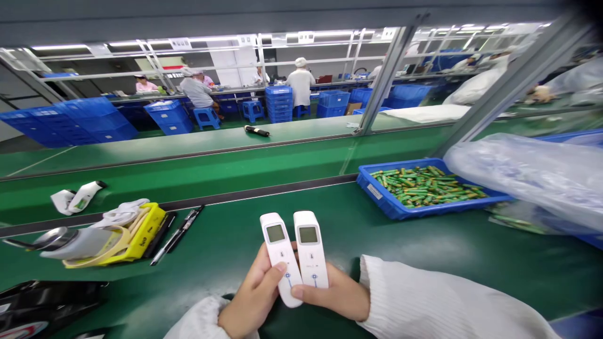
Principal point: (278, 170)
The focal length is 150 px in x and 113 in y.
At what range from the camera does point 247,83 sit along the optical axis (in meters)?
3.63

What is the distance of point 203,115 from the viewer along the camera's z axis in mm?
2894

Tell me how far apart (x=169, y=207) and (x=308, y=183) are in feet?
1.31

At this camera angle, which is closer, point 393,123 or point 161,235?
point 161,235

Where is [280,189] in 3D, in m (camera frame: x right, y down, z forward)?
(0.007, 0.074, 0.431)

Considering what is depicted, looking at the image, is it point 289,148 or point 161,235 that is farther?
point 289,148

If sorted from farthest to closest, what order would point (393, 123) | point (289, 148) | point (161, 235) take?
point (393, 123) > point (289, 148) > point (161, 235)

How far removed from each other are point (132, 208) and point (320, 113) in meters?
3.62

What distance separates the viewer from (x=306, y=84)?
2.81m

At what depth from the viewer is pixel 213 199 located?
408mm

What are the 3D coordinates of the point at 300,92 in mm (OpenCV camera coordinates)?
(423, -1970, 2825)

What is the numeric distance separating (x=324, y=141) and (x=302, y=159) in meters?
0.24

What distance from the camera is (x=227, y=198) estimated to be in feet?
1.34

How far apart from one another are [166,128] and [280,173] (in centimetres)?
320.2

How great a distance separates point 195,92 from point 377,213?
3.43 metres

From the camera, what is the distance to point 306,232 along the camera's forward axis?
21.3 centimetres

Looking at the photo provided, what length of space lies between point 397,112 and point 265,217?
1278mm

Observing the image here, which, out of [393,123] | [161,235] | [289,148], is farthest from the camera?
[393,123]

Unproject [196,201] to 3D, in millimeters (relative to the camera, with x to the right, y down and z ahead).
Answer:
(-224, 116, 404)

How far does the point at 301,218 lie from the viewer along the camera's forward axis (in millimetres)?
228

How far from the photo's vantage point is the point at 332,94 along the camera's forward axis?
2.76 meters

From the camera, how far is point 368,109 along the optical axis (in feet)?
2.08
